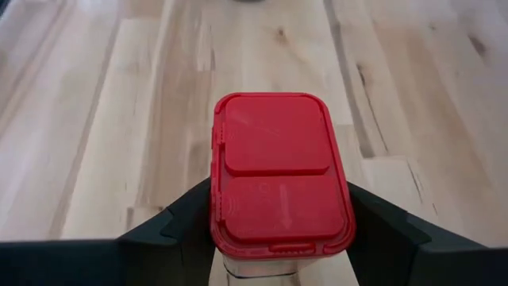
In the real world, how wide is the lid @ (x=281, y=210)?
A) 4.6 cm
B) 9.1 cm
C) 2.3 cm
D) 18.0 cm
A

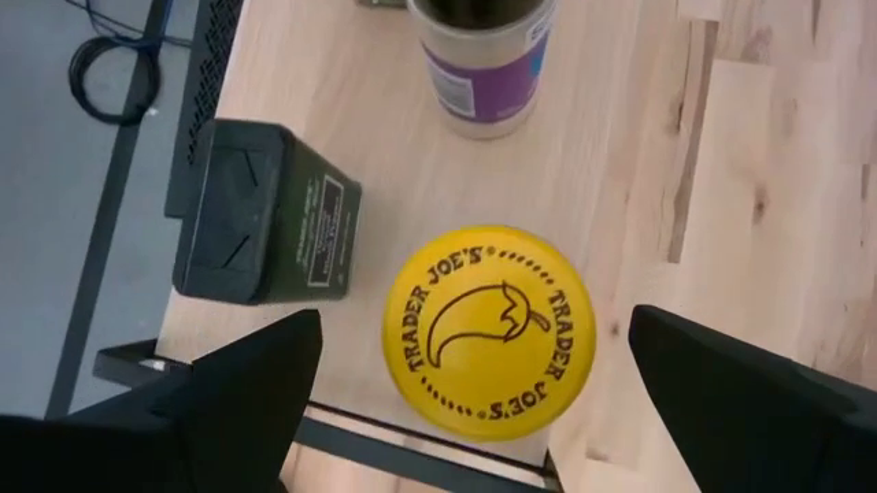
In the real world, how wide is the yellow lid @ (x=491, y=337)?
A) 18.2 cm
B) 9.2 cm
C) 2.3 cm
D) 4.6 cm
D

